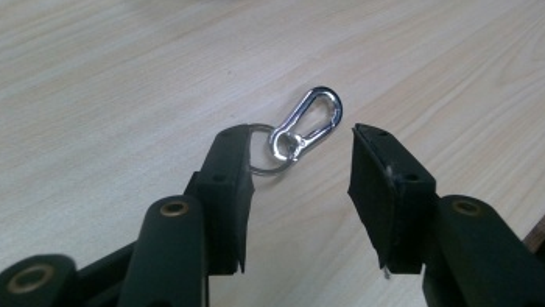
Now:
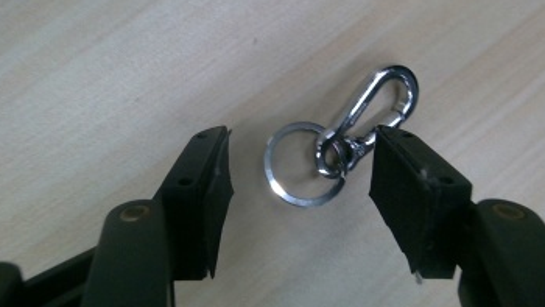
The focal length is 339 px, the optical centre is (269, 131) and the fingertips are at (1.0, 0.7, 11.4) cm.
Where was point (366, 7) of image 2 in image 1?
[305, 58]
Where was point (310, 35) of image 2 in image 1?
[267, 71]
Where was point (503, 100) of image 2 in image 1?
[406, 124]
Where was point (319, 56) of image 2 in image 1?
[274, 84]
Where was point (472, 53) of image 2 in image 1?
[379, 92]
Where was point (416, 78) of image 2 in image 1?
[341, 101]
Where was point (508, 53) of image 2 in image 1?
[403, 94]
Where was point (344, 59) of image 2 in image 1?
[291, 87]
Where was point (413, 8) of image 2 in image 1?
[335, 61]
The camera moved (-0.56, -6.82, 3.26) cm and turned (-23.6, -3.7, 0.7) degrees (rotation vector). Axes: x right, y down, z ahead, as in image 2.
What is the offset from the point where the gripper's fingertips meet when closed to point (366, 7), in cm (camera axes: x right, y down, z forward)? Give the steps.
Match in image 1: (305, 58)
Lens distortion: small
Corrected for the turn = (305, 58) rotated by (23.6, 3.7, -0.7) degrees = (335, -116)
Shift in y = -116 - 7 = -123 px
Pixels from centre = -116 - 131 = -247 px
Depth = (focal length · move down - pixels from centre · move ahead) / shift = (339 · (-6.82) - (-247) · 3.26) / (-123) = (-2311.98 - (-805.22)) / (-123) = -1506.76 / (-123) = 12.3 cm
Right of the camera = (x - centre x) · depth / focal length = (366 - 269) · 12.3 / 339 = 3.5 cm
Down from the camera = (y - centre y) · depth / focal length = (7 - 131) · 12.3 / 339 = -4.5 cm
From the fingertips = (right, down, depth) - fingertips = (3.5, -4.5, 12.3) - (1.0, 0.7, 11.4) = (2.5, -5.2, 0.9) cm
Is that point where the fingertips would close? no
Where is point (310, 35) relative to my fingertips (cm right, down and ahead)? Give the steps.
Match in image 1: (267, 71)
Lens distortion: small
Corrected for the turn = (267, 71) rotated by (23.6, 3.7, -0.7) degrees = (289, -95)
Shift in y = -95 - 35 = -130 px
Pixels from centre = -95 - 131 = -226 px
Depth = (focal length · move down - pixels from centre · move ahead) / shift = (339 · (-6.82) - (-226) · 3.26) / (-130) = (-2311.98 - (-736.76)) / (-130) = -1575.22 / (-130) = 12.1 cm
Right of the camera = (x - centre x) · depth / focal length = (310 - 269) · 12.1 / 339 = 1.5 cm
Down from the camera = (y - centre y) · depth / focal length = (35 - 131) · 12.1 / 339 = -3.4 cm
From the fingertips = (right, down, depth) - fingertips = (1.5, -3.4, 12.1) - (1.0, 0.7, 11.4) = (0.5, -4.1, 0.7) cm
Is that point where the fingertips would close? no
